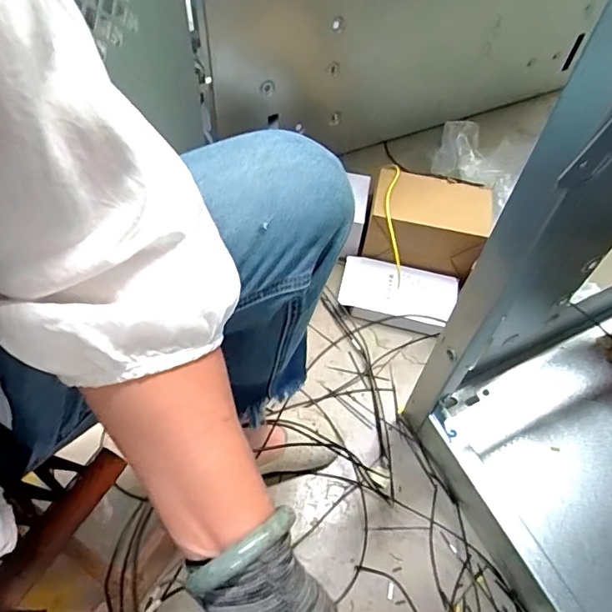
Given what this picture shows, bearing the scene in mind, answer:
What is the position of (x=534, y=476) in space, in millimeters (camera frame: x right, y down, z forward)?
(317, 237, 699)

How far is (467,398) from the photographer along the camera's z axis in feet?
2.563

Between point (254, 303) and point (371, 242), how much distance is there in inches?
20.98

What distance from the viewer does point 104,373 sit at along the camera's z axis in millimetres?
259

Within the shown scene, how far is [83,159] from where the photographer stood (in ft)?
0.715

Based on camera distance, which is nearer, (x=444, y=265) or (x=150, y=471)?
(x=150, y=471)

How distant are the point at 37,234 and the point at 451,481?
0.648 metres

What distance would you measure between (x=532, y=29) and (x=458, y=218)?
0.603 meters

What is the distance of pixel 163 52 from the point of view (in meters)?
0.790

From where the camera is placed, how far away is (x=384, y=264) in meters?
0.910

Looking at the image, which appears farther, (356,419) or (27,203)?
(356,419)

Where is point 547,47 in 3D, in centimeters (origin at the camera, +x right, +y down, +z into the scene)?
(56.0, -59.9, 116.6)

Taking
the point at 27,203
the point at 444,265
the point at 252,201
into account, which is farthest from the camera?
the point at 444,265

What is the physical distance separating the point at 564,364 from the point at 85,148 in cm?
80.3

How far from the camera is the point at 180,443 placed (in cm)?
27.1

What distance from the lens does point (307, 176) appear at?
36.0cm

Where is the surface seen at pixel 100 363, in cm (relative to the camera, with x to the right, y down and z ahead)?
(-10.4, 2.9, 25.4)

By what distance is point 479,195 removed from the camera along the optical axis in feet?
2.862

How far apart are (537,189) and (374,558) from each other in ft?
1.634

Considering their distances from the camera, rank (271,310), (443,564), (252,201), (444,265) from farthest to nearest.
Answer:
(444,265), (443,564), (271,310), (252,201)

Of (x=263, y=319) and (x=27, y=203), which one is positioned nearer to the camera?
(x=27, y=203)

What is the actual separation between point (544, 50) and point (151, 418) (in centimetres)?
129.2

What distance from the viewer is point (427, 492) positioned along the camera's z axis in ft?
2.299
